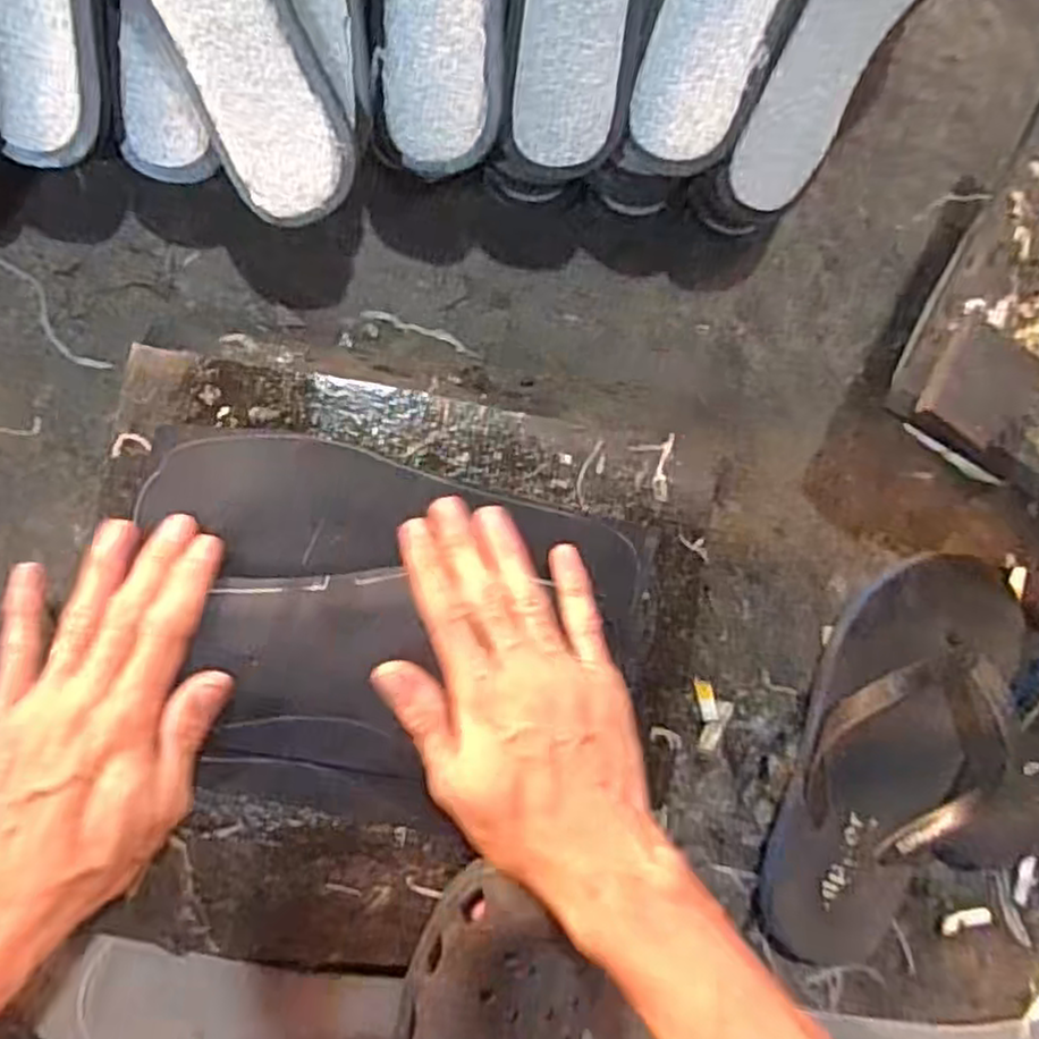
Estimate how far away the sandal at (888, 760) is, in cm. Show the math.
Edge pixels: (960, 556), (836, 968)
Physical size ≈ 26.4 cm
Size in the image = √((960 - 836)² + (968 - 556)²) = 430 px
Focal length ≈ 820 px
Depth = focal length · physical size / size in the image = 820 · 26.4 / 430 = 50.3 cm
